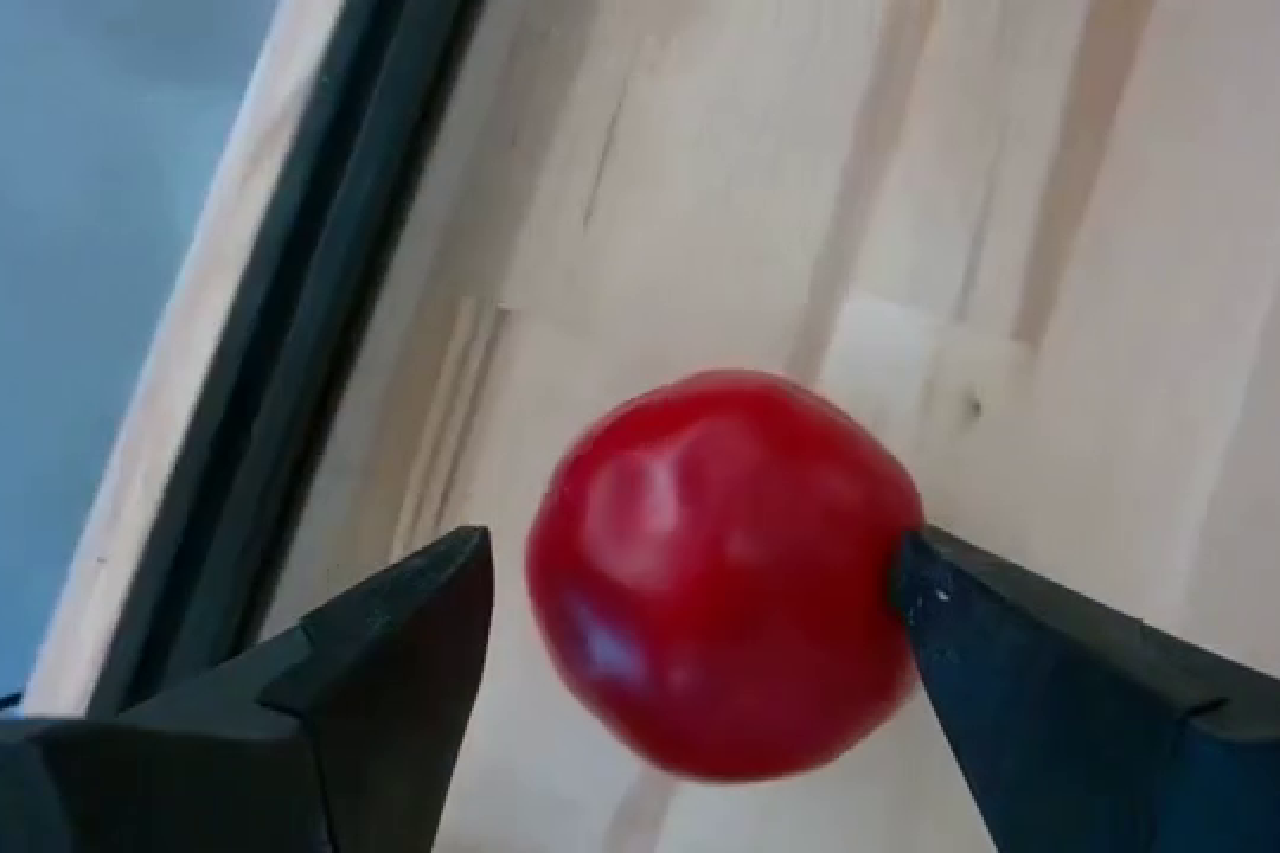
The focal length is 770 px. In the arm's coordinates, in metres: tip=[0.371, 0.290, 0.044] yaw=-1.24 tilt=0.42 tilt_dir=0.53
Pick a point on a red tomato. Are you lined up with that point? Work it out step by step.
Red tomato: pixel (719, 569)
Going straight down, the gripper lands at: (706, 566)
Gap right in the image ≈ 0.002 m
Gap up in the image ≈ 0.000 m
Image right, in the arm's axes = (cos(yaw), sin(yaw)) = (cos(-1.24), sin(-1.24)) = (0.325, -0.946)
Image up, in the arm's axes = (-sin(yaw), cos(yaw)) = (0.946, 0.325)
Move = gap right · image right + gap up · image up = 0.002 · (0.325, -0.946) + 0.000 · (0.946, 0.325) = (0.001, -0.002) m
Target = tip + move = (0.371, 0.290) + (0.001, -0.002) = (0.372, 0.288) m
Length of the move = √(0.001² + (-0.002)²) = 0.002 m
Lined up (within 0.02 m)? 0.002 < 0.02, so yes
